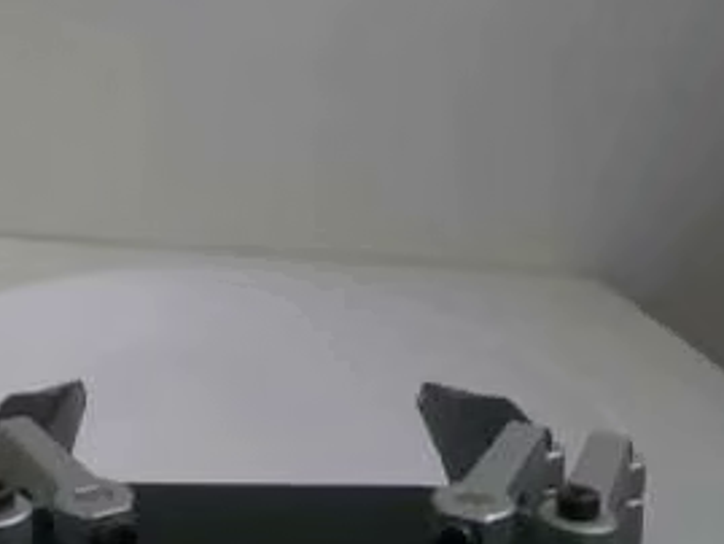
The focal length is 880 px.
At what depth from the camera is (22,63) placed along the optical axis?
0.594 metres

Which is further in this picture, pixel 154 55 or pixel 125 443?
pixel 154 55

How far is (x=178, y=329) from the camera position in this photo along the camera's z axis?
1.577 feet

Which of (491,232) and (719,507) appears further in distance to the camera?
(491,232)

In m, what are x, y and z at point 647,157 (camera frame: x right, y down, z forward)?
(0.214, -0.089, 0.712)

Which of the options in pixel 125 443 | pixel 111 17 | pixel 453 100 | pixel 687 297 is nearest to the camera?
pixel 125 443

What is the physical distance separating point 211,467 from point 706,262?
0.513 m

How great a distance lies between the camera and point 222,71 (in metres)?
0.624

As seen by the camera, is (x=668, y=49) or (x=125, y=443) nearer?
(x=125, y=443)

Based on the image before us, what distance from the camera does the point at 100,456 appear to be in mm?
363

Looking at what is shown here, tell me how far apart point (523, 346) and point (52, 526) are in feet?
1.462

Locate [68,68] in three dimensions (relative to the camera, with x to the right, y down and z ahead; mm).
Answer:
(-211, -146, 602)

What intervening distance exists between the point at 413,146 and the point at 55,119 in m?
0.267

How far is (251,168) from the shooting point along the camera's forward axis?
2.141ft

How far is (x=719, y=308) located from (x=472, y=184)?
0.773ft

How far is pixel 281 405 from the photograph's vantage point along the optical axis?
0.436 metres

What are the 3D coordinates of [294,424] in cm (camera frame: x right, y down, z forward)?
(-3.3, 7.1, 42.1)

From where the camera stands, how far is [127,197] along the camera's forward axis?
641 mm

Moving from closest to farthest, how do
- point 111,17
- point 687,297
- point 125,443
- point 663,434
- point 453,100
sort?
point 125,443 → point 663,434 → point 111,17 → point 453,100 → point 687,297

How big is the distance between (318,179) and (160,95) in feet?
0.441

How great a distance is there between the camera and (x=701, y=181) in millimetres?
728

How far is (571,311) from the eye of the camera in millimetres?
651

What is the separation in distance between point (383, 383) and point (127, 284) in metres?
0.150
